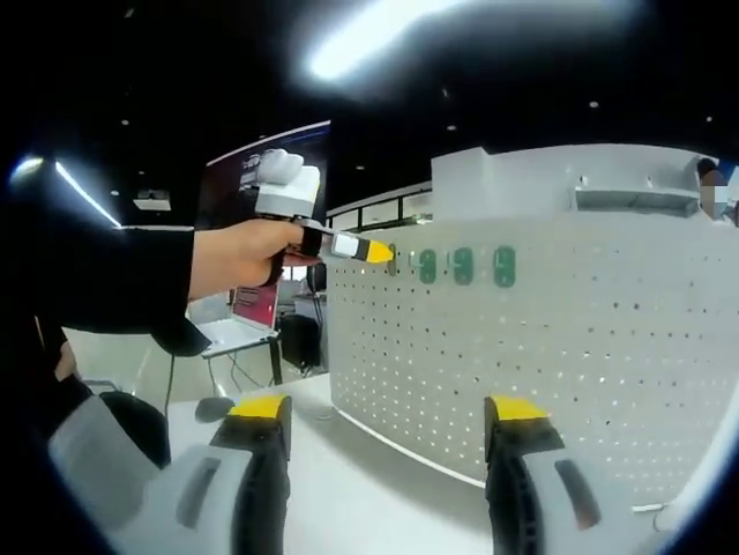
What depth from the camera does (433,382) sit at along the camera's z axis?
0.31 m

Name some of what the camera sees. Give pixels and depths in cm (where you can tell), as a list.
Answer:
- mounting plate (554,359): 20.2 cm
- table (370,491): 25.3 cm
- dark sleeve (104,278)

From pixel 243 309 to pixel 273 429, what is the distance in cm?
88.4

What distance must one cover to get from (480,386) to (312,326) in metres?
2.50

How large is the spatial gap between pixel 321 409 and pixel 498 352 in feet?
1.36

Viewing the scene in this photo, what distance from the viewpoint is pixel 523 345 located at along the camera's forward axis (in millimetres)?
228

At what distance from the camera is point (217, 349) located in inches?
20.75

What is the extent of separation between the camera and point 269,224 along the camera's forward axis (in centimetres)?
22.7

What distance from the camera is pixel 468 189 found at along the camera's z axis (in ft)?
8.67

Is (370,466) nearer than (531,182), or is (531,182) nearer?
(370,466)

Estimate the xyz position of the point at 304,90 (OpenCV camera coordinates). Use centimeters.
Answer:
(-79.3, -191.3, 176.8)

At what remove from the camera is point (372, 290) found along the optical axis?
0.39m

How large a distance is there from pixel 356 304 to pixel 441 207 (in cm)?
275.0

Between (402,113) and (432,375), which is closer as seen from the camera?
(432,375)

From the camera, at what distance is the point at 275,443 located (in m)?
0.07

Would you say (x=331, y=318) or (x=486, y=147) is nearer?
(x=331, y=318)

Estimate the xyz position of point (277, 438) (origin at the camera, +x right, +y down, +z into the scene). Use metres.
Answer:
(-0.040, 0.058, 0.071)

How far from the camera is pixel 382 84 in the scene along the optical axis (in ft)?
5.85
